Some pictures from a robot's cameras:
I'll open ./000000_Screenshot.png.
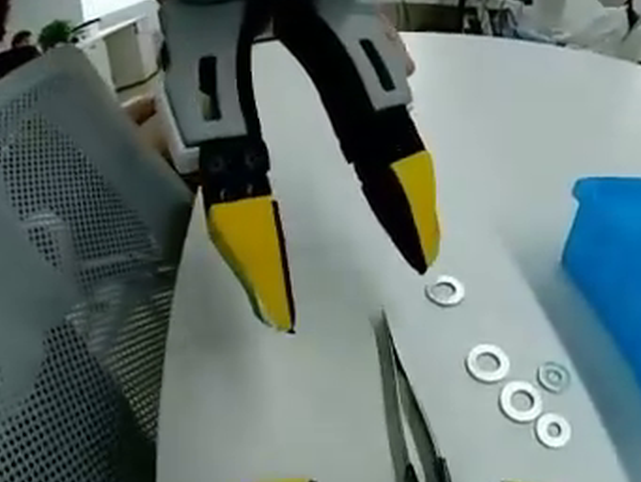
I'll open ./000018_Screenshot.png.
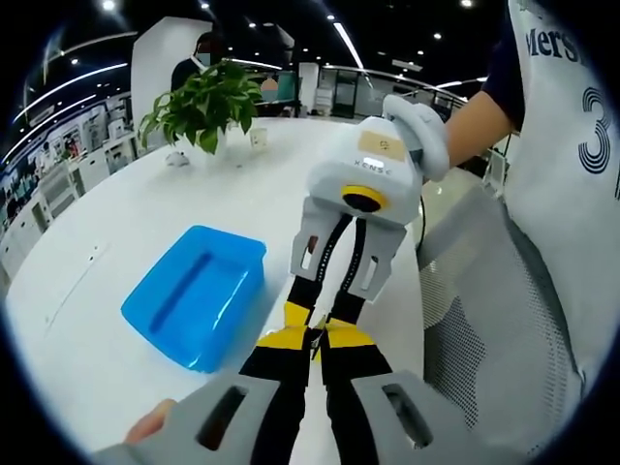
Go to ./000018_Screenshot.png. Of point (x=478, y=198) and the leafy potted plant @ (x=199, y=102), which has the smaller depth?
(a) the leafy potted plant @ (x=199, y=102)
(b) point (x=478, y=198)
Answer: b
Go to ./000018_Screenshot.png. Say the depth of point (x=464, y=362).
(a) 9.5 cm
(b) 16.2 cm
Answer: b
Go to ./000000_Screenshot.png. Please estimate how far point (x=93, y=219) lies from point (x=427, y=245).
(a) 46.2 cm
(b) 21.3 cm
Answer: b
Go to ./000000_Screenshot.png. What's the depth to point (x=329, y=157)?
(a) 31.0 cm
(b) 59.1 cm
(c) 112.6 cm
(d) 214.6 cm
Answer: a
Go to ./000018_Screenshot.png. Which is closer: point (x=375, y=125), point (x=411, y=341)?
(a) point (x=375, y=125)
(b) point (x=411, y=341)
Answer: a
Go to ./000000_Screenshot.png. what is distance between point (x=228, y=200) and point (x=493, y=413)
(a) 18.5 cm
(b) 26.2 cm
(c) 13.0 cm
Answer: c
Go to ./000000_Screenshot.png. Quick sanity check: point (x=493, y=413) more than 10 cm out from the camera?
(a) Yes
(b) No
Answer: a
